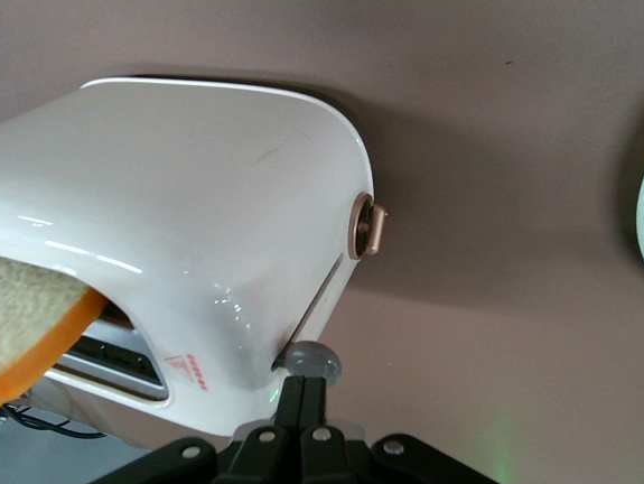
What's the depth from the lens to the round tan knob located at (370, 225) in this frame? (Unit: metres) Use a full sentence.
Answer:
The round tan knob located at (370, 225) has a depth from the camera of 0.251 metres.
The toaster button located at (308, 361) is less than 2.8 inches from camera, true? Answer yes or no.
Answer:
No.
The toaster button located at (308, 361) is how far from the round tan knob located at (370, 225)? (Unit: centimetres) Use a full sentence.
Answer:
From the round tan knob located at (370, 225) to the toaster button located at (308, 361) it is 10.3 centimetres.
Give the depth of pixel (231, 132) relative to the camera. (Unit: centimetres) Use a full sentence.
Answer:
From the viewpoint of this photo, pixel (231, 132) is 21.2 centimetres away.
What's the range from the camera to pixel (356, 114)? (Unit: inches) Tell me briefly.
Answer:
From the lens, pixel (356, 114) is about 10.2 inches away.
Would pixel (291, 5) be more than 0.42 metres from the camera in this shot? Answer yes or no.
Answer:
No.
